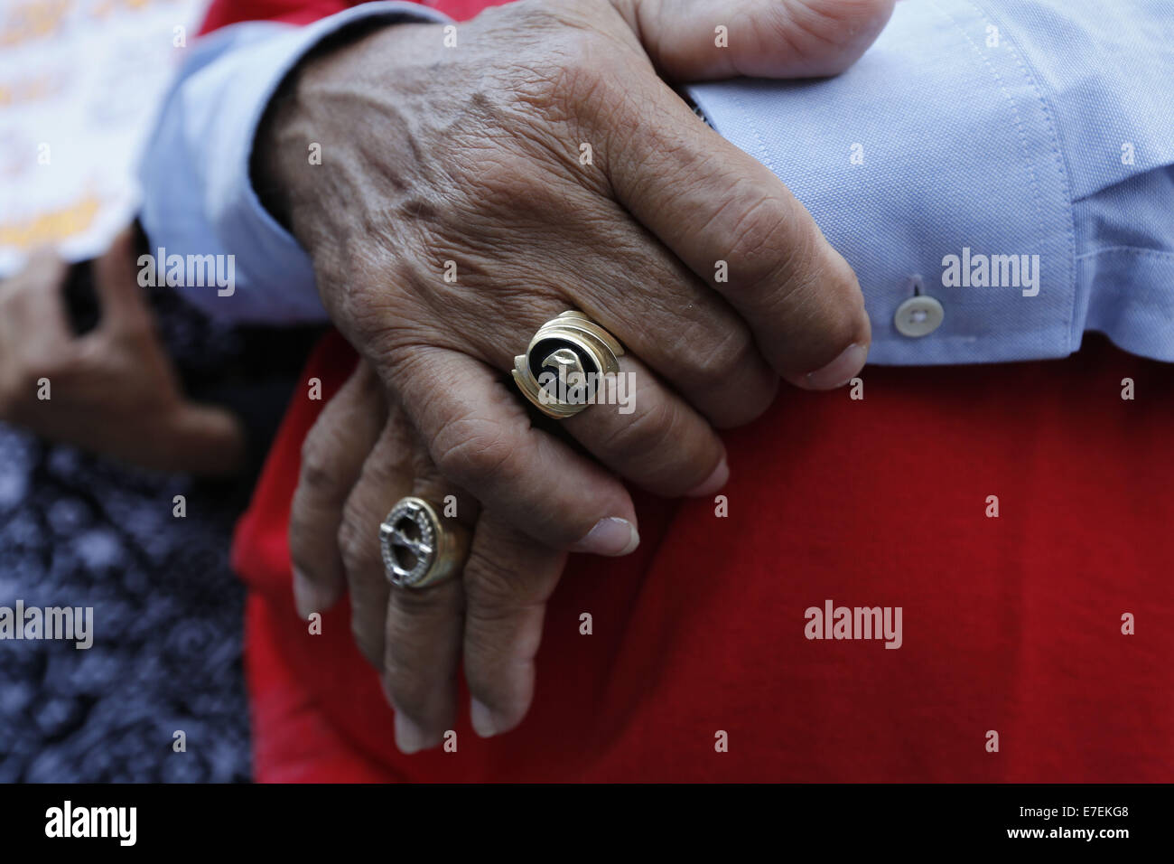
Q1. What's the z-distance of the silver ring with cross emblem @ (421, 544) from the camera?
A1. 9.4 inches

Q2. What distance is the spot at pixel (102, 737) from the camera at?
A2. 14.0 inches

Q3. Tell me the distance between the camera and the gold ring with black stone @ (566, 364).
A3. 8.1 inches

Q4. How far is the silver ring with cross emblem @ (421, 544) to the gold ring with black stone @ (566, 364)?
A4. 2.4 inches

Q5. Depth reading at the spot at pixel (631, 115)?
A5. 8.2 inches

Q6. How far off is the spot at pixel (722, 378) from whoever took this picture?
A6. 8.4 inches

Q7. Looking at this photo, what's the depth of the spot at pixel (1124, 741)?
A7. 9.0 inches

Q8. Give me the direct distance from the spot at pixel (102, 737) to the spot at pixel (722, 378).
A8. 10.3 inches

